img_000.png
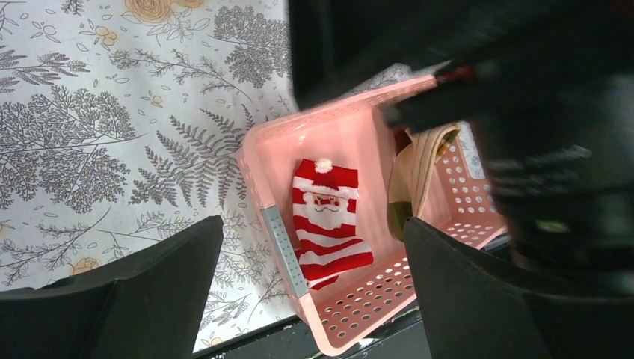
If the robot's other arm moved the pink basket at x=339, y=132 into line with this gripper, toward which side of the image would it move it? Left.
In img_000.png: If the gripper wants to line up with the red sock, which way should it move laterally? Right.
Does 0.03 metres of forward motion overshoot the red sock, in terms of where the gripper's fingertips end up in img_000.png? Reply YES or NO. NO.
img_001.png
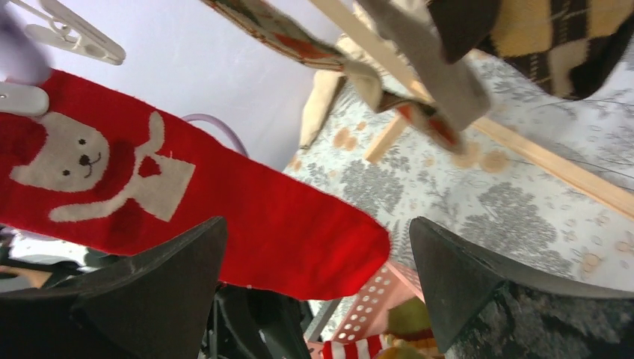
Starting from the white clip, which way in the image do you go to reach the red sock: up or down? Down.
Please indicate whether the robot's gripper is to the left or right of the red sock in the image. Right.
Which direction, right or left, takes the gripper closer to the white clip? Left.
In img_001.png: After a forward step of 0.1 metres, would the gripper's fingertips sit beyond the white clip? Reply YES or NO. YES.
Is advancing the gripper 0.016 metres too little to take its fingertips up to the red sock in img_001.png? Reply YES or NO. YES.
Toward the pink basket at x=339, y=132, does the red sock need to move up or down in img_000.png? Up.
